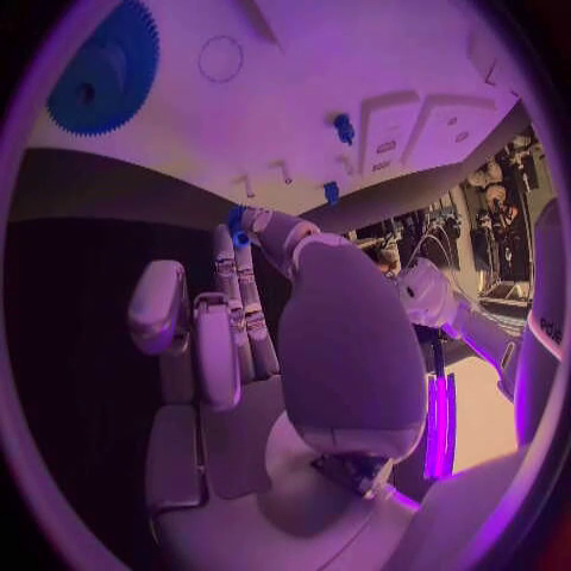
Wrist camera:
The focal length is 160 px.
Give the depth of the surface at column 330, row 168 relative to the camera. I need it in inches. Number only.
6.7
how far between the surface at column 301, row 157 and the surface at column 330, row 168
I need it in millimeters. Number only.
48
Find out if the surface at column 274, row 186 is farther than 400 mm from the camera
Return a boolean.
false
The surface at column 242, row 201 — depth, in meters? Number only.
0.193
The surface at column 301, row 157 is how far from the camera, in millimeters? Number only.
145
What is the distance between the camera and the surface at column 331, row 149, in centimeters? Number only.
13.9
